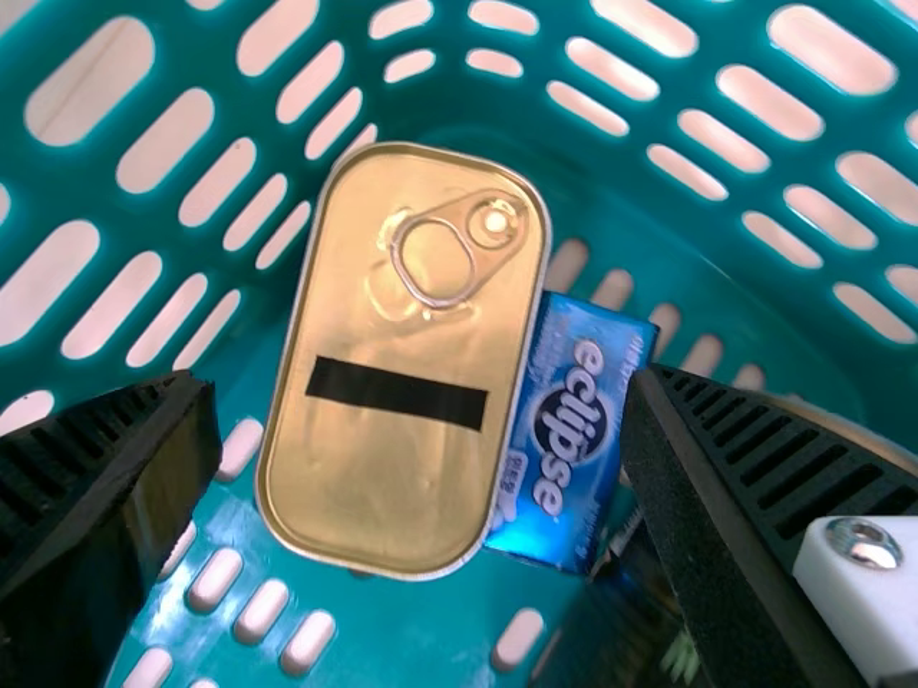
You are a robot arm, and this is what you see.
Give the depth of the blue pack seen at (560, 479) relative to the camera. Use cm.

15.9 centimeters.

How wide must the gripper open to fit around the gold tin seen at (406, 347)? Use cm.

5.6 centimeters.

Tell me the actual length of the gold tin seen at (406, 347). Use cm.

10.2 centimeters.

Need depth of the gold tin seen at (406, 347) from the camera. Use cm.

13.5 centimeters.

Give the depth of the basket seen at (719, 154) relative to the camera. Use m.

0.147 meters.

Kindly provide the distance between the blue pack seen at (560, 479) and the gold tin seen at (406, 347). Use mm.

61 millimeters.

